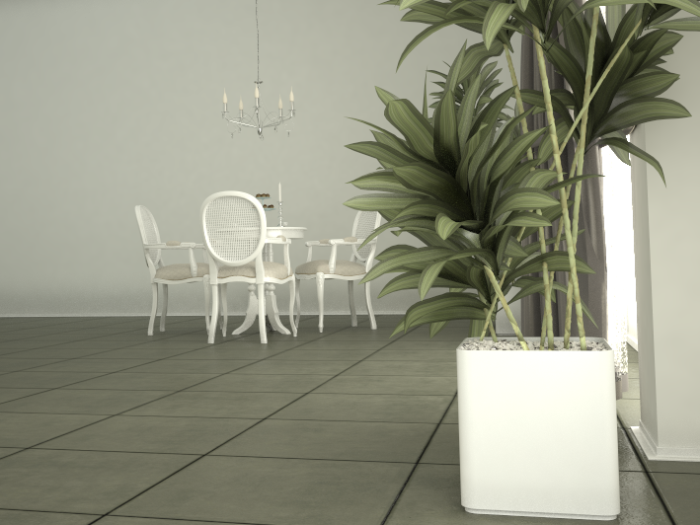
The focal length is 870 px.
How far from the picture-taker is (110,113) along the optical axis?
9710mm

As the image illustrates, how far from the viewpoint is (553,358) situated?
74.7 inches

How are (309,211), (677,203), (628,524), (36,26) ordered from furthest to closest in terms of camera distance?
(36,26) → (309,211) → (677,203) → (628,524)

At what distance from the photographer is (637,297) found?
2.80 metres

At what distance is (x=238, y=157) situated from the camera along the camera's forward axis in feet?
30.8

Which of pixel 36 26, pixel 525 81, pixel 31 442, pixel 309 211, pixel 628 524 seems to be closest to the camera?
pixel 628 524

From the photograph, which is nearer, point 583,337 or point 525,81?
point 583,337

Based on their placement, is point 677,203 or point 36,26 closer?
point 677,203

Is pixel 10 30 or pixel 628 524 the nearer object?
pixel 628 524

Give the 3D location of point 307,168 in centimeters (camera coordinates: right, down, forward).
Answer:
(-45, -101, 925)

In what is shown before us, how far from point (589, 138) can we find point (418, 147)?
588 millimetres

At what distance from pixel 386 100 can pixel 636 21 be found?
62 centimetres

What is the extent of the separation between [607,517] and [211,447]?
48.0 inches

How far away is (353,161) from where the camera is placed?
914 cm

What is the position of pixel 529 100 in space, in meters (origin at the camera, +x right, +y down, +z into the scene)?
(0.47, -0.42, 2.29)

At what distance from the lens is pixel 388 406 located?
132 inches

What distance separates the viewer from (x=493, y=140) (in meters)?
1.91

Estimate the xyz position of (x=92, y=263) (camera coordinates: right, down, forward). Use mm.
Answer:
(-2931, 19, 9765)

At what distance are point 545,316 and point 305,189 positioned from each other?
7.29 m

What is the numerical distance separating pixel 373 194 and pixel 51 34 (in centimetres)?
908

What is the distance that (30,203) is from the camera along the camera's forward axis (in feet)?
32.6

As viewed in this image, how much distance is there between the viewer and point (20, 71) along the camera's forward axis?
32.6ft

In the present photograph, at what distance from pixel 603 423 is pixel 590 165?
4.05 ft
